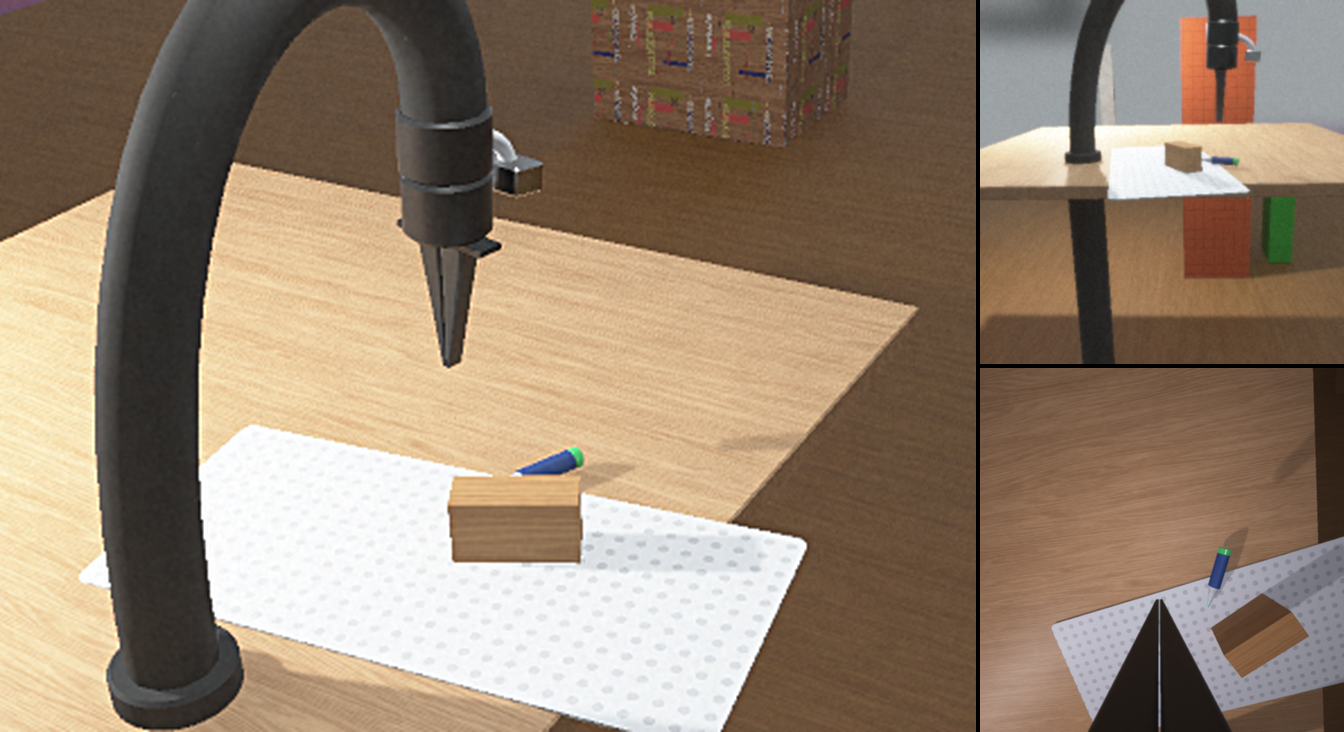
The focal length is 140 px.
Q: Looking at this photo, what's the depth of the block seen at (1257, 634)? Use centimeters.
A: 17.4 centimeters
Q: What distance is the marker seen at (1218, 573) from the camera at? Use centimeters.
A: 20.2 centimeters
Q: Distance between the block seen at (1257, 634) and the marker seen at (1218, 573) please
Use centimeters.
A: 8.3 centimeters
Q: Compute the depth of the spot at (1313, 660) in camera coordinates. Use centimeters.
A: 23.3 centimeters
Q: Please give distance of the spot at (1312, 447) from the spot at (1244, 504). Use centimeters.
A: 11.6 centimeters
Q: Report the depth value at the spot at (1048, 592). Use centimeters.
A: 23.3 centimeters
Q: Tell me how far into the scene the spot at (1073, 629) sits, measured from the camera. Use centimeters.
A: 23.6 centimeters
Q: Where along the depth axis is the spot at (1312, 447), counting from the camera? Use centimeters.
A: 19.7 centimeters
